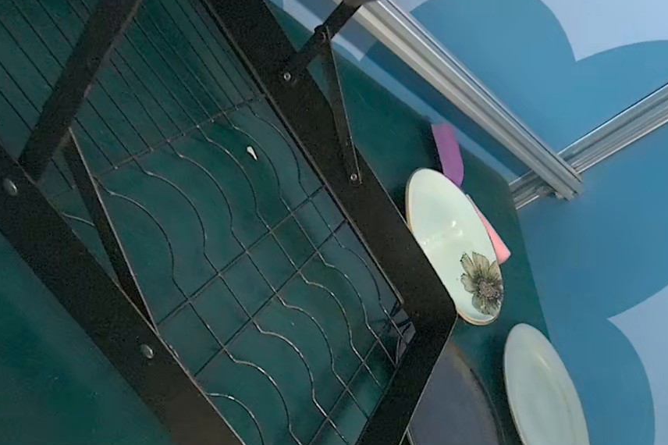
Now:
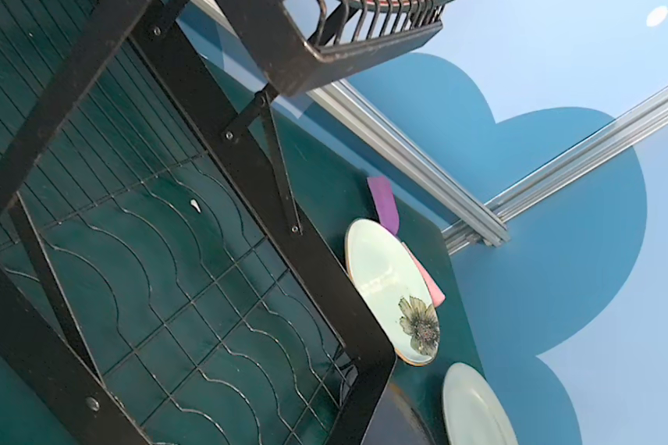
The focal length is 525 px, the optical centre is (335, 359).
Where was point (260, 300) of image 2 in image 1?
[316, 251]
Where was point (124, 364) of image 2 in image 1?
[179, 313]
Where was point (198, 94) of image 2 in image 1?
[255, 33]
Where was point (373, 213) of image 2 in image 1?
[436, 163]
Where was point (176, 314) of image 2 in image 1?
[231, 264]
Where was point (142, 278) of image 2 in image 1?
[197, 226]
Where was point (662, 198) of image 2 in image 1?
out of view
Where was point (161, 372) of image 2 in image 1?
[216, 323]
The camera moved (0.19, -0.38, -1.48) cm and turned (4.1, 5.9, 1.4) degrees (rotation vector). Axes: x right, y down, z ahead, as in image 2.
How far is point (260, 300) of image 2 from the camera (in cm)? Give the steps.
Match in image 1: (316, 251)
Lens distortion: small, but non-square pixels can throw off triangulation
Depth ≈ 47.5 cm
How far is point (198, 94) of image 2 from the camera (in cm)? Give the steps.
Match in image 1: (255, 33)
Lens distortion: small, but non-square pixels can throw off triangulation
Depth ≈ 47.0 cm
